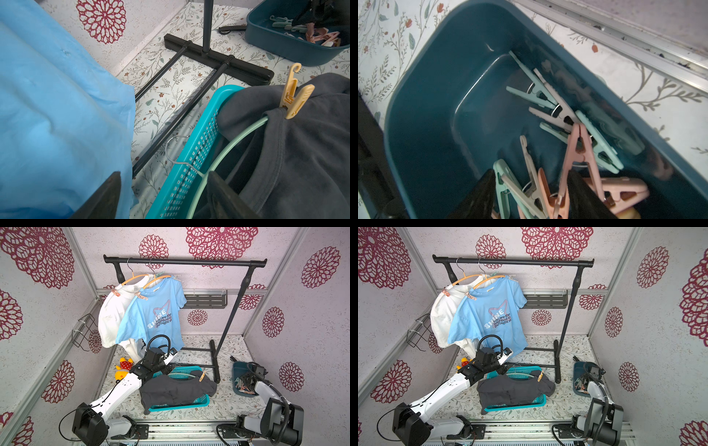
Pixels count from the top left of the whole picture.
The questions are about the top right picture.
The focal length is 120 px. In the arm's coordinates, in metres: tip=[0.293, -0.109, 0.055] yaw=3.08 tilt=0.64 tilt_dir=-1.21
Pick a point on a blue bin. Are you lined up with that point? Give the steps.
Blue bin: at (434, 94)
Going straight down, the gripper lands at: (543, 161)
Error right in the picture ≈ -0.115 m
Error up in the picture ≈ 0.067 m
Picture right, in the arm's axes = (cos(yaw), sin(yaw)) = (cos(3.08), sin(3.08)) = (-0.998, 0.062)
Picture up, in the arm's axes = (-sin(yaw), cos(yaw)) = (-0.062, -0.998)
Move = error right × picture right + error up × picture up = -0.115 × (-0.998, 0.062) + 0.067 × (-0.062, -0.998) = (0.111, -0.074) m
Goal = tip + move = (0.293, -0.109) + (0.111, -0.074) = (0.404, -0.183) m
Length of the move = √(0.111² + (-0.074)²) = 0.133 m
Lined up (within 0.02 m)? 0.133 ≥ 0.02, so no
